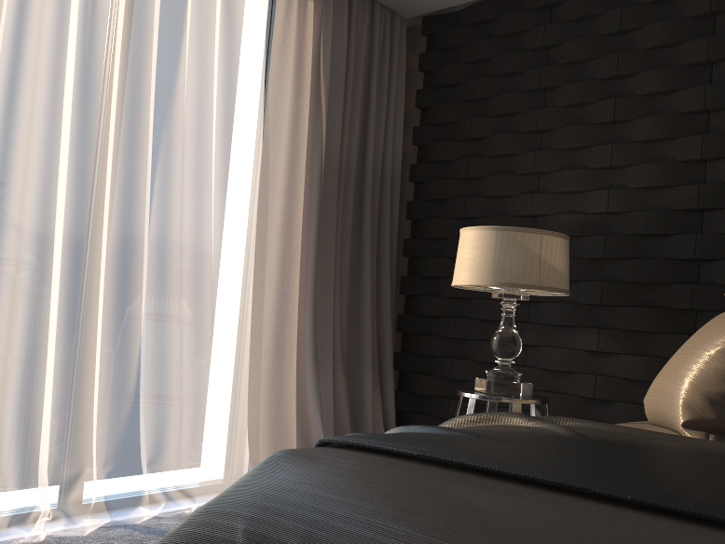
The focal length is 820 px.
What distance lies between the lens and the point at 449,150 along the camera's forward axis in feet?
13.6

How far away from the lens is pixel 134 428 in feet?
10.3

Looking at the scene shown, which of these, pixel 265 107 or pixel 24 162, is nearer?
pixel 24 162

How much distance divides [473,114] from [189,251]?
1613 mm

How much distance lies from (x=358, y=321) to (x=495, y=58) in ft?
4.81

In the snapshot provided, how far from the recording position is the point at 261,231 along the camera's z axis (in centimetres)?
367

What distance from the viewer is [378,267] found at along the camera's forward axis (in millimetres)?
4288

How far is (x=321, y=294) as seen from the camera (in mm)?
3914

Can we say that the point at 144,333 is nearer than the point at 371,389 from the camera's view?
Yes

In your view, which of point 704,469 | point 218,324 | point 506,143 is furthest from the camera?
point 506,143

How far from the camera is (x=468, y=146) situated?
411cm

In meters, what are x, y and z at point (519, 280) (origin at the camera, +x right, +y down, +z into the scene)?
(0.58, 0.03, 2.98)

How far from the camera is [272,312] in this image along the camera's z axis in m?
3.73

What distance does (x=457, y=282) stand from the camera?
3.14 metres

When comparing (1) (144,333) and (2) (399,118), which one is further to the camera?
(2) (399,118)

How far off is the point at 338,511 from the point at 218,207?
2318mm

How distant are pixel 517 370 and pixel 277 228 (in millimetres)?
1268

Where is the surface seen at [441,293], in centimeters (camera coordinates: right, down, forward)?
(40, 11, 412)

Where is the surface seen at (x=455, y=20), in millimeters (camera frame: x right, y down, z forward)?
(486, -1313, 4260)

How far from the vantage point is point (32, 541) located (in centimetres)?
285

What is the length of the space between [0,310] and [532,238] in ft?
6.03

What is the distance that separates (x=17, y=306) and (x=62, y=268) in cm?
23

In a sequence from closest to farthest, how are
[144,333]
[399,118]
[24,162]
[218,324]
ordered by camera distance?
[24,162] → [144,333] → [218,324] → [399,118]
